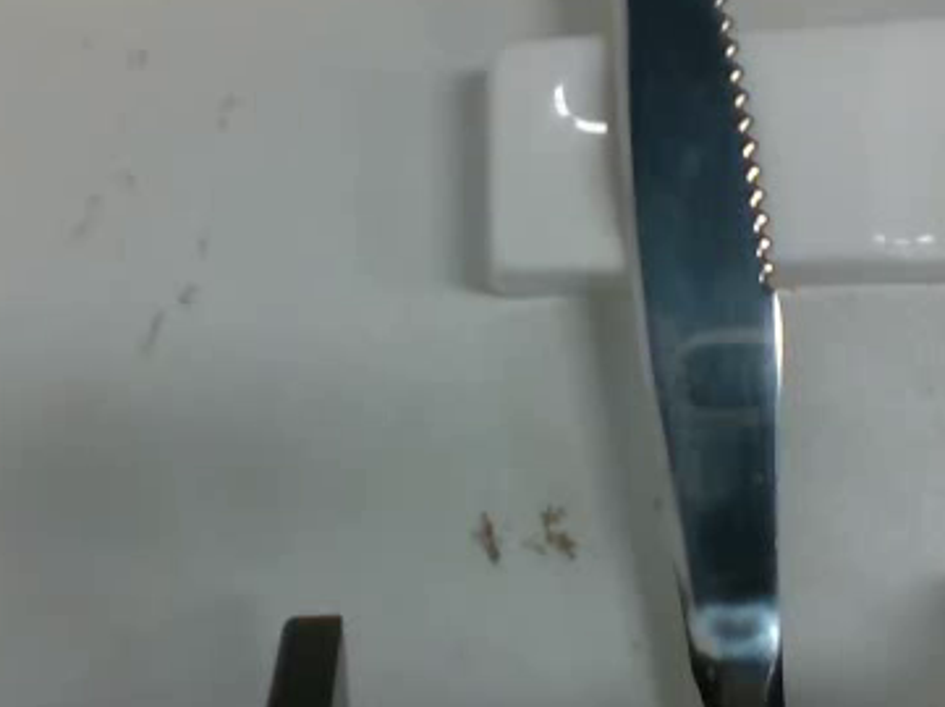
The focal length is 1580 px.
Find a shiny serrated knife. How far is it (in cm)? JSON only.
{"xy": [700, 312], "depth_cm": 20.0}
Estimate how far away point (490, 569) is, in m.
0.219
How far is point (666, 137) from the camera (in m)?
0.199
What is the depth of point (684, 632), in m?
0.215
